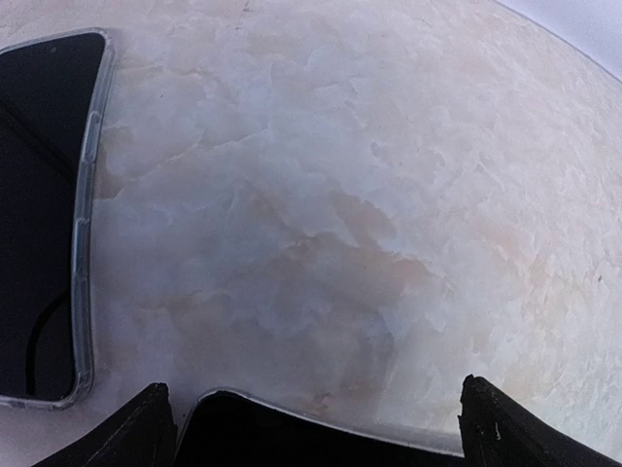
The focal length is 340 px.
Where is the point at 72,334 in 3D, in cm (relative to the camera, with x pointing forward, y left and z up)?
(8.8, 7.6, -3.2)

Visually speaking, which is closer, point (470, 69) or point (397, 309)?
point (397, 309)

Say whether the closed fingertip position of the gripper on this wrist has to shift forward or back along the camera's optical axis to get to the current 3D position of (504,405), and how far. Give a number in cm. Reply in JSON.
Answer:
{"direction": "back", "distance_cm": 2.4}

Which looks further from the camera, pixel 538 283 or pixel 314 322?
pixel 538 283

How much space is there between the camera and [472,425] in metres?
0.08

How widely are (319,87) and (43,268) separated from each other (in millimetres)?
130

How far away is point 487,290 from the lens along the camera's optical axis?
134mm

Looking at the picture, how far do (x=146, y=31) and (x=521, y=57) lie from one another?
238 millimetres

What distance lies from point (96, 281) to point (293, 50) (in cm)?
12.7

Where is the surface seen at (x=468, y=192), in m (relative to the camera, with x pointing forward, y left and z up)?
(0.145, -0.071, 0.019)

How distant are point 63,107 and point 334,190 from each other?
0.370ft

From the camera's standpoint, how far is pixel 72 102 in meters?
0.10

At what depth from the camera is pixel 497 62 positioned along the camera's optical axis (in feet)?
0.59

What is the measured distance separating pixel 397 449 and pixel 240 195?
0.11 metres

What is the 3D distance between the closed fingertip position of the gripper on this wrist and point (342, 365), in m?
0.02

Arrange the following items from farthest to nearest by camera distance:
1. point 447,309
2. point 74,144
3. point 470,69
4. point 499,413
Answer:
point 470,69 > point 447,309 > point 74,144 > point 499,413

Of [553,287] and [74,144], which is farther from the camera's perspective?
[553,287]

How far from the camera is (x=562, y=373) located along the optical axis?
0.14 metres

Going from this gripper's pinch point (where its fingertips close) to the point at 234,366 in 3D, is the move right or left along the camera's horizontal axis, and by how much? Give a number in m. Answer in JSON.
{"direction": "left", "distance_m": 0.027}

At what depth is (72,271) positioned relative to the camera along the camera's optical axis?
92 millimetres

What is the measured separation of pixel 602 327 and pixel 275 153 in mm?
209

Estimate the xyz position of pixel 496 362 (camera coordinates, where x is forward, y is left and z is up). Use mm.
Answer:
(127, -80, -56)

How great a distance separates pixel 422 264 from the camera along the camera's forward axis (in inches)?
5.12

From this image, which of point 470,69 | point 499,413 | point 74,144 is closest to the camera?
point 499,413

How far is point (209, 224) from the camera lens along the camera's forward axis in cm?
11.5

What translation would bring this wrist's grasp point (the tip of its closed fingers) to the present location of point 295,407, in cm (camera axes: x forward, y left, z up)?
(1.2, 0.7, -0.8)

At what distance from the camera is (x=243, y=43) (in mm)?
138
